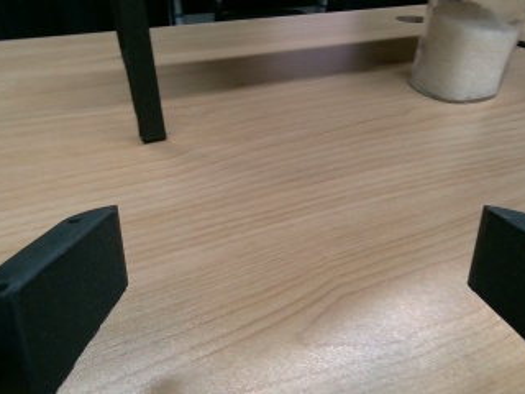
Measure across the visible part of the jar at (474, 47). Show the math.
Real size ≈ 7.5 cm
Edges: (421, 35), (509, 55)
Size in pixels = sqrt((509 - 421)^2 + (55 - 35)^2) = 90 px
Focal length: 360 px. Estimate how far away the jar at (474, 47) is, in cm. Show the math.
Distance from the camera = focal length * real size / size in pixels = 360 * 7.5 / 90 = 30.0 cm
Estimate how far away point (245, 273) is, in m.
0.175
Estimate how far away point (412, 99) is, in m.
0.337
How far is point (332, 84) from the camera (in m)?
0.368
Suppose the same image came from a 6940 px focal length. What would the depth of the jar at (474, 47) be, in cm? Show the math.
Distance from the camera = focal length * real size / size in pixels = 6940 * 7.5 / 90 = 578.3 cm
